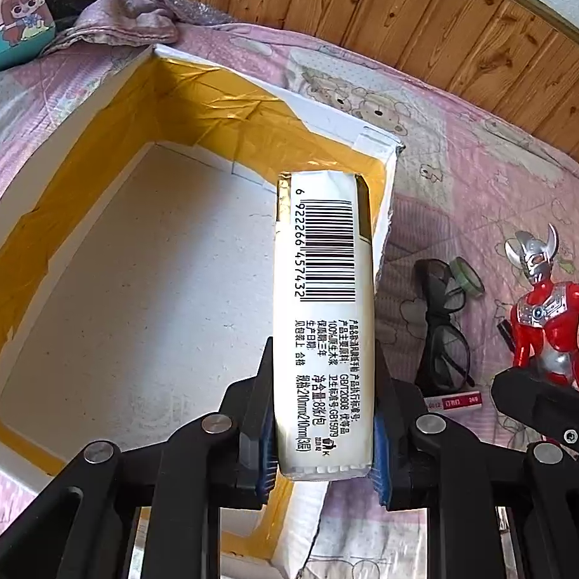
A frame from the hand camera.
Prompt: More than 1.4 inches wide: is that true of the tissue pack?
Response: No

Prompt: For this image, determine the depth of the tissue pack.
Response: 3.5 inches

